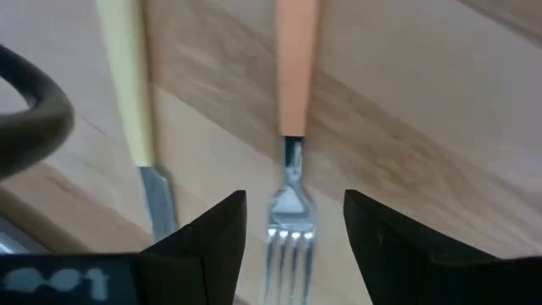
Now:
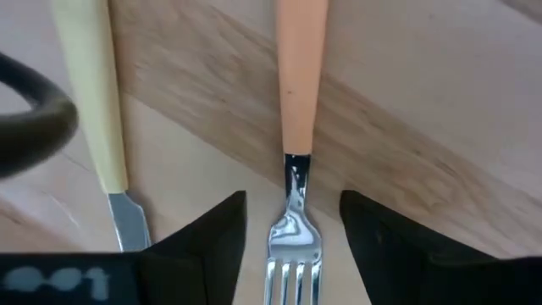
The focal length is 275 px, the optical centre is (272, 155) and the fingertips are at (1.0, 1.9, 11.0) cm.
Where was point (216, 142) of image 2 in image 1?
[225, 125]
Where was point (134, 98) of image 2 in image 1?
[160, 87]
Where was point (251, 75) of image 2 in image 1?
[257, 69]
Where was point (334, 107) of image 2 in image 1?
[325, 96]
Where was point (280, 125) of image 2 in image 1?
[278, 111]
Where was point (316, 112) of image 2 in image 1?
[309, 100]
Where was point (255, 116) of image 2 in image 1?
[259, 103]
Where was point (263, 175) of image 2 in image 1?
[265, 154]
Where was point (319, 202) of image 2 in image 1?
[312, 179]
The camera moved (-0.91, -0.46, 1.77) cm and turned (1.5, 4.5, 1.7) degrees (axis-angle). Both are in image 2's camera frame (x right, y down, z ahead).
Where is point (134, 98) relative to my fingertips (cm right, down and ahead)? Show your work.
In image 1: (160, 87)
Lens distortion: small
Without the rotation = (160, 87) rotated by (-1.5, -4.5, -1.7) degrees = (133, 96)
Disparity in y = 96 − 98 = -2 px, too small to triangulate
Depth ≈ 10.4 cm
Right of the camera = (x − centre x) × depth / focal length = (134 − 272) × 10.4 / 275 = -5.2 cm
Down from the camera = (y − centre y) × depth / focal length = (98 − 155) × 10.4 / 275 = -2.2 cm
Offset = (right, down, depth) − fingertips = (-5.2, -2.2, 10.4) − (1.0, 1.9, 11.0) = (-6.2, -4.1, -0.6) cm
Would the fingertips close on that exact spot? no
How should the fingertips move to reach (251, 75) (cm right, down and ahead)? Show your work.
In image 1: (257, 69)
Lens distortion: small
Without the rotation = (257, 69) rotated by (-1.5, -4.5, -1.7) degrees = (233, 77)
Disparity in x = 233 − 251 = -18 px
Pixels from centre = 233 − 272 = -39 px
Depth = (focal length × move right − pixels from centre × move ahead) / disparity = (275 × (-0.91) − (-39) × 1.77) / (-18) = (-250.25 − (-69.03)) / (-18) = -181.22 / (-18) = 10.1 cm
Right of the camera = (x − centre x) × depth / focal length = (251 − 272) × 10.1 / 275 = -0.8 cm
Down from the camera = (y − centre y) × depth / focal length = (75 − 155) × 10.1 / 275 = -2.9 cm
Offset = (right, down, depth) − fingertips = (-0.8, -2.9, 10.1) − (1.0, 1.9, 11.0) = (-1.8, -4.8, -0.9) cm
Would the fingertips close on that exact spot? no
